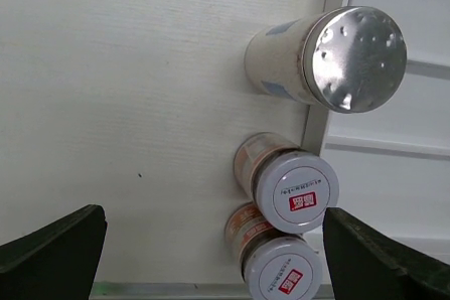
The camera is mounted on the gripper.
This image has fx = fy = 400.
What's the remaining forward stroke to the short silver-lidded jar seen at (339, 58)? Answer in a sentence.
The forward distance from the fingertips along the tool axis to the short silver-lidded jar seen at (339, 58) is 100mm.
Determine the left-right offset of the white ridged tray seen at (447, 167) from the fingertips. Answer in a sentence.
The left-right offset of the white ridged tray seen at (447, 167) with respect to the end effector is 238mm right.
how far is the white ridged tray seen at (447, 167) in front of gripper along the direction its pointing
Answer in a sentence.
Measured along the approach axis, the fingertips are short of the white ridged tray seen at (447, 167) by 186mm.
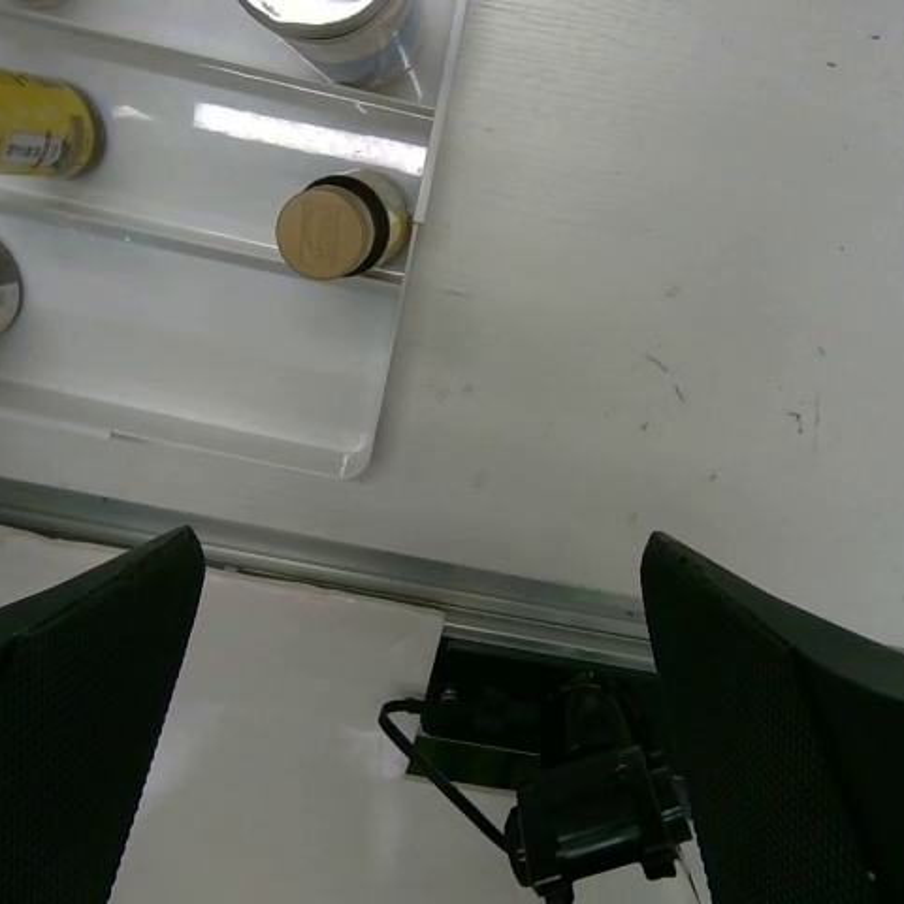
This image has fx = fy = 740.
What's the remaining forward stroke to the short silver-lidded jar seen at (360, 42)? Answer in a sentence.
The forward distance from the fingertips along the tool axis to the short silver-lidded jar seen at (360, 42) is 178mm.
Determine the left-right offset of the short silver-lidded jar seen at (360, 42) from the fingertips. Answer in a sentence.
The left-right offset of the short silver-lidded jar seen at (360, 42) with respect to the end effector is 24mm left.
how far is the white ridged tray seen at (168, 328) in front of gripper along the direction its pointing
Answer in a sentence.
Measured along the approach axis, the fingertips are short of the white ridged tray seen at (168, 328) by 220mm.
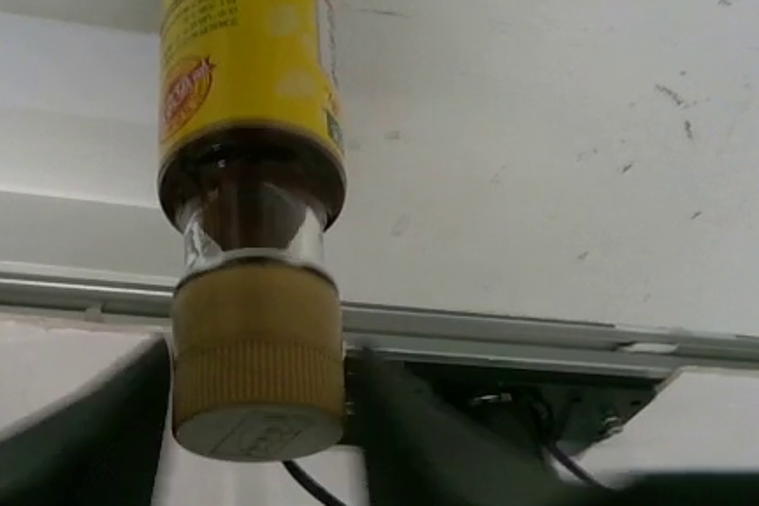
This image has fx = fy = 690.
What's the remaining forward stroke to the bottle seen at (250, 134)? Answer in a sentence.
The forward distance from the fingertips along the tool axis to the bottle seen at (250, 134) is 26mm.
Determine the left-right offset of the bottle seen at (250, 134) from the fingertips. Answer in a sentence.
The left-right offset of the bottle seen at (250, 134) with respect to the end effector is 2mm left.
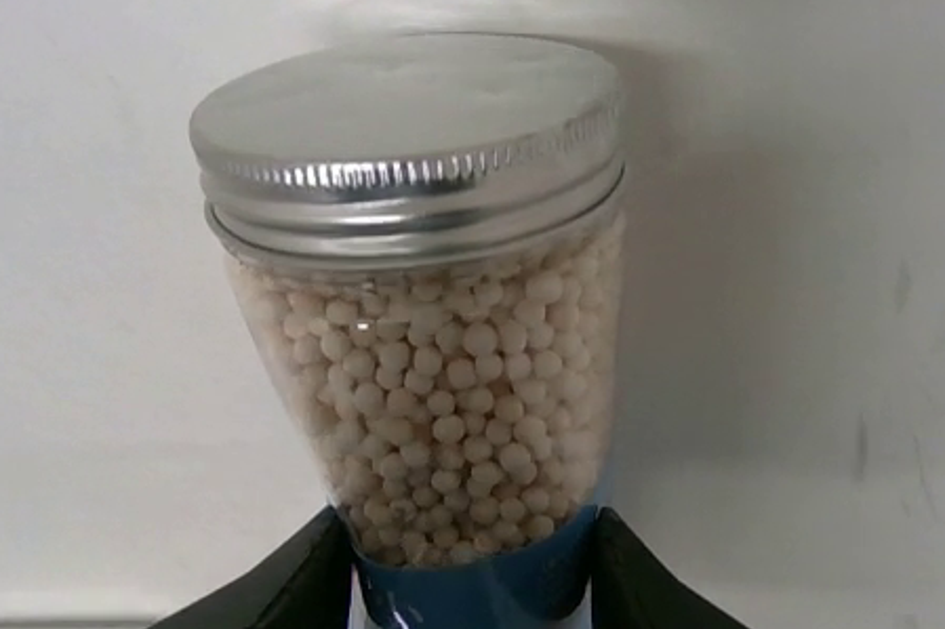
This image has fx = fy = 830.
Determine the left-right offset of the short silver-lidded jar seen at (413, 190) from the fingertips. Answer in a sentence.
The left-right offset of the short silver-lidded jar seen at (413, 190) with respect to the end effector is 5mm left.
